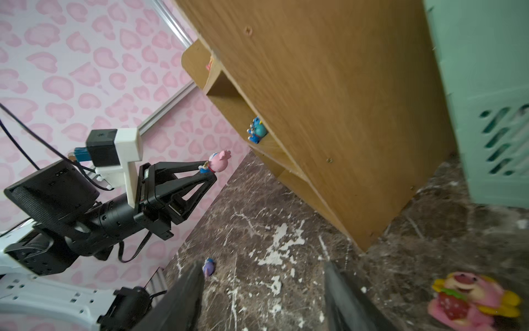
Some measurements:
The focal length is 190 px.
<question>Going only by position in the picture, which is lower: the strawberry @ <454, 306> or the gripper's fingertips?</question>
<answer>In the picture, the strawberry @ <454, 306> appears lower than the gripper's fingertips.</answer>
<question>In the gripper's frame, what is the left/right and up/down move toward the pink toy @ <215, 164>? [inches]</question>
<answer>It's 2.8 inches left and 1.2 inches down in the gripper's frame.</answer>
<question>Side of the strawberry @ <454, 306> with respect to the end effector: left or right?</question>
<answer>Easy: right.</answer>
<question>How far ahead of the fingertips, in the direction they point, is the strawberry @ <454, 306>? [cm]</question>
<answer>Still 3.8 centimetres.</answer>
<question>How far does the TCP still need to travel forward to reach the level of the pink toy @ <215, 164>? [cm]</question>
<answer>Around 17.9 centimetres to go.</answer>
